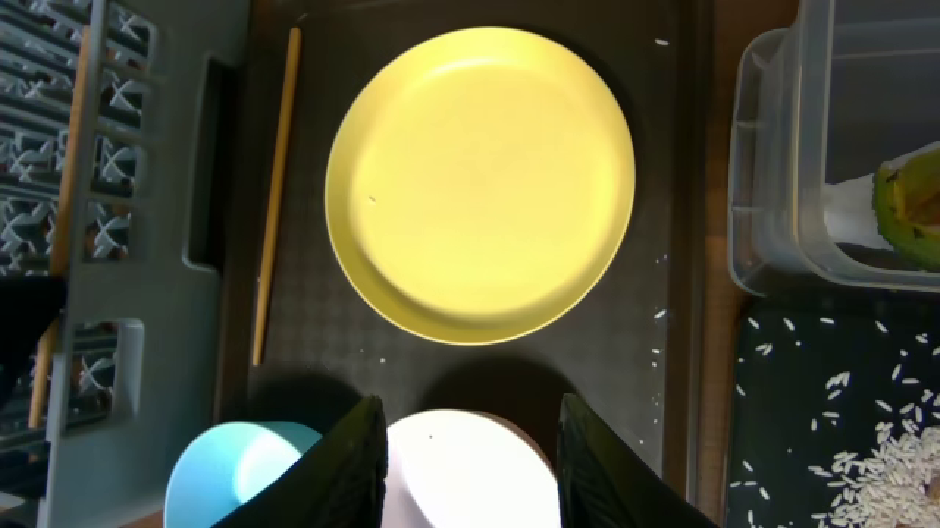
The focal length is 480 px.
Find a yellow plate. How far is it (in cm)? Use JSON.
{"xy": [481, 173], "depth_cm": 29.1}
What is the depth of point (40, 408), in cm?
25.8
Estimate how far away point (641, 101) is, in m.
0.267
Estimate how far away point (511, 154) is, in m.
0.285
